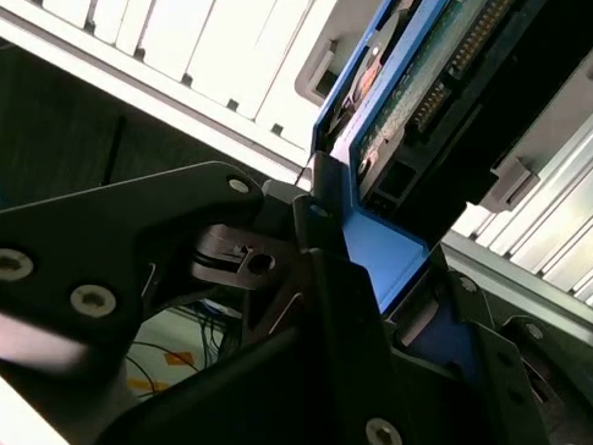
[request] How far is the spot at pixel 314,72 from me, looking through this camera? Measure in centimetres. A rough figure will do.
[reply] Depth: 34 centimeters.
[request] Kindly provide the distance between the spot at pixel 314,72 and the spot at pixel 191,347. Measure in centimetres. A rough figure will do.
[reply] About 127 centimeters apart.
[request] How far away does the spot at pixel 42,296 sit from the point where this was shot? Measure in centimetres. A rough figure will do.
[reply] Estimated at 7 centimeters.
